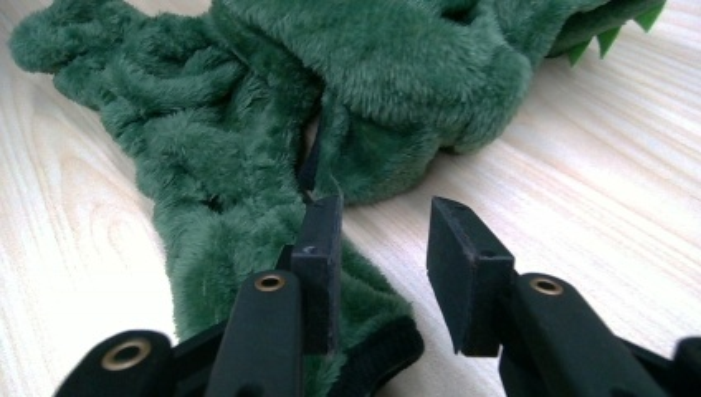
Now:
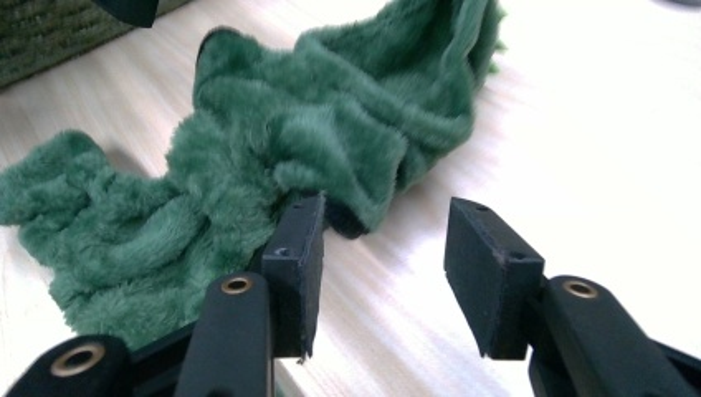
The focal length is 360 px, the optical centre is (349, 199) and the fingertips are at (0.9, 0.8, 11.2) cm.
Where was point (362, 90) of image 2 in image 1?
out of view
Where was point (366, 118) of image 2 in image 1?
out of view
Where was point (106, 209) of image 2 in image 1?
[143, 38]
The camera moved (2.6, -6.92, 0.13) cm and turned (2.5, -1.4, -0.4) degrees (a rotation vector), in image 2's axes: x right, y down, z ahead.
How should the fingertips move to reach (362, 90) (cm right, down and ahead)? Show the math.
In image 1: out of view, so can't triangulate
Depth by eye ≈ 15.9 cm
Right of the camera = (x - centre x) * depth / focal length = (362 - 349) * 15.9 / 360 = 0.6 cm
Down from the camera = (y - centre y) * depth / focal length = (90 - 199) * 15.9 / 360 = -4.8 cm
From the fingertips = (right, down, depth) - fingertips = (0.6, -4.8, 15.9) - (0.9, 0.8, 11.2) = (-0.3, -5.6, 4.7) cm
Would the fingertips close on that exact spot? no
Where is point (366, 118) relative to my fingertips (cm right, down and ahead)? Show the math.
In image 1: out of view, so can't triangulate
Depth by eye ≈ 15.3 cm
Right of the camera = (x - centre x) * depth / focal length = (366 - 349) * 15.3 / 360 = 0.7 cm
Down from the camera = (y - centre y) * depth / focal length = (118 - 199) * 15.3 / 360 = -3.4 cm
From the fingertips = (right, down, depth) - fingertips = (0.7, -3.4, 15.3) - (0.9, 0.8, 11.2) = (-0.2, -4.2, 4.1) cm
Would the fingertips close on that exact spot? no
